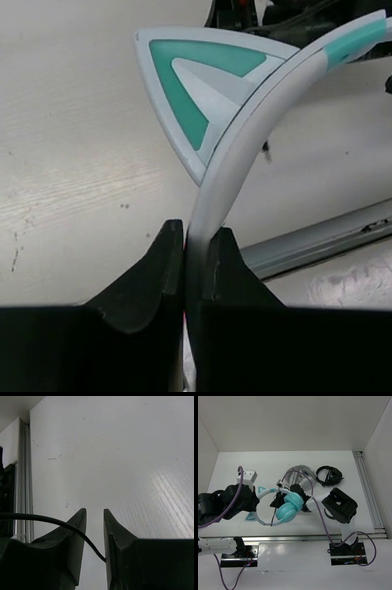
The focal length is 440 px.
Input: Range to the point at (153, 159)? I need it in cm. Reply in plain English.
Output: The point at (153, 159) appears at a camera distance of 48.2 cm.
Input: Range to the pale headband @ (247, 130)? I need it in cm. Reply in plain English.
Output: The pale headband @ (247, 130) appears at a camera distance of 12.3 cm.
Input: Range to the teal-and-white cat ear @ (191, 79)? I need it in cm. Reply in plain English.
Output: The teal-and-white cat ear @ (191, 79) appears at a camera distance of 13.4 cm.
